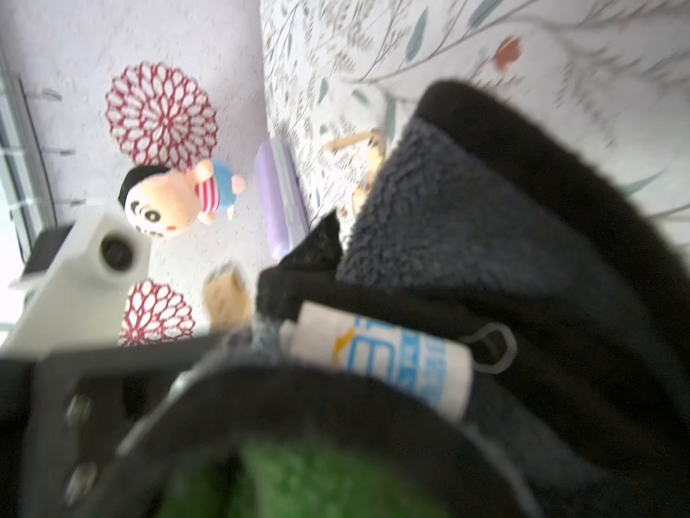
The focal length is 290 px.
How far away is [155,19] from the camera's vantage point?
1.486 ft

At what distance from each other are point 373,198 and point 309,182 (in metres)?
0.35

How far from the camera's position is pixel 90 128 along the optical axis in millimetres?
443

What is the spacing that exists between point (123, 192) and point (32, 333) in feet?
1.27

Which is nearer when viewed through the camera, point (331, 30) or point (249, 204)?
point (331, 30)

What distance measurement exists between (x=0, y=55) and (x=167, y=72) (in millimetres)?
200

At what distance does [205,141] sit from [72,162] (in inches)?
8.05

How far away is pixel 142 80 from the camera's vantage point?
46.3 centimetres

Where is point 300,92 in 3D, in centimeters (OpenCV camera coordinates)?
(-6.0, -20.8, 38.2)

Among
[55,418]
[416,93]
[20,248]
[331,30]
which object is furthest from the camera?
[20,248]

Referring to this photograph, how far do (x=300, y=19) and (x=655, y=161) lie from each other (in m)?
0.38

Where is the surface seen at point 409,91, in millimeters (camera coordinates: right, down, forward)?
(49, -121, 224)

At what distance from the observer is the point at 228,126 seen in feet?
1.79

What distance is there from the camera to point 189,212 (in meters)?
0.46

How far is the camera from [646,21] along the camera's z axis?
0.12 metres

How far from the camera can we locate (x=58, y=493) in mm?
78

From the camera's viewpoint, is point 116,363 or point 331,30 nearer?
point 116,363

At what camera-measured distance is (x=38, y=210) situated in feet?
1.35

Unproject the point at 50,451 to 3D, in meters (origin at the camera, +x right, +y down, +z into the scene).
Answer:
(-0.086, 0.052, 0.082)

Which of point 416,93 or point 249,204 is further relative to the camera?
point 249,204

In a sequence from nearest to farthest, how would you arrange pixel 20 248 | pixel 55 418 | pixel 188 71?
1. pixel 55 418
2. pixel 20 248
3. pixel 188 71

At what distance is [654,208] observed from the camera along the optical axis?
0.12 metres

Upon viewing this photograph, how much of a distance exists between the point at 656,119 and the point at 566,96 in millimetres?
36
